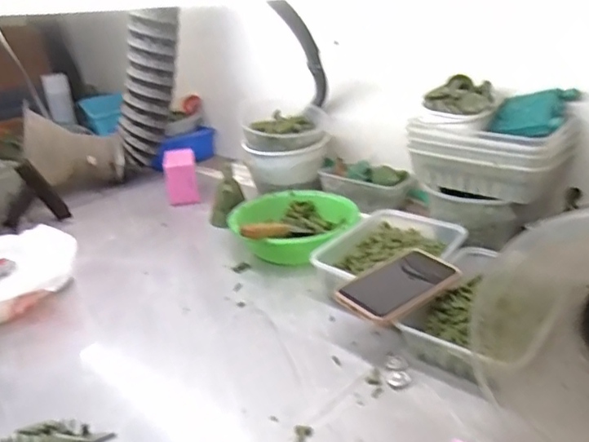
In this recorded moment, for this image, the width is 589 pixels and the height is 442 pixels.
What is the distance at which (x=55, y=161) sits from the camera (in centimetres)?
109.2

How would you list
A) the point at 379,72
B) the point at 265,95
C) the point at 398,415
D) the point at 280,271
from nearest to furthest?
the point at 398,415
the point at 280,271
the point at 379,72
the point at 265,95

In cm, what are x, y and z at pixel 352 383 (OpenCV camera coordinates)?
(6.2, 17.3, 56.7)

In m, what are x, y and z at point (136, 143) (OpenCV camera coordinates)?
(-0.347, -0.171, 1.171)

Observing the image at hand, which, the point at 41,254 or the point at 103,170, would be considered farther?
the point at 103,170

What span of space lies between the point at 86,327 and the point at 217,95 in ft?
2.395

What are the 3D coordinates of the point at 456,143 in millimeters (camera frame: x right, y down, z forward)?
(229, -110, 753)

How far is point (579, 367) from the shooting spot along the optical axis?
0.513m

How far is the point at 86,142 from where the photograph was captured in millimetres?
1105

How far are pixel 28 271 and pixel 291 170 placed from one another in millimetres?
476

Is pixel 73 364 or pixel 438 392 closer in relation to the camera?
pixel 438 392

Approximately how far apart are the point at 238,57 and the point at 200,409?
0.847 m

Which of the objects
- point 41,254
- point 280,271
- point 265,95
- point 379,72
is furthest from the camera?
point 265,95

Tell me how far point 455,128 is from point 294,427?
465 millimetres

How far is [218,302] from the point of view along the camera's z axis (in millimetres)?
728

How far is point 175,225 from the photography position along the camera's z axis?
39.52 inches

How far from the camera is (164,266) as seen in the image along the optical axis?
828mm

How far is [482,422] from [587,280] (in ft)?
0.545

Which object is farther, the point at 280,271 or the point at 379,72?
the point at 379,72

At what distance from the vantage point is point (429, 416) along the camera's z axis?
510 mm

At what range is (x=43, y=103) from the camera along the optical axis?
1530 mm

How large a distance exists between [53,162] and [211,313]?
58.3cm

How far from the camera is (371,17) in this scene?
3.321 ft
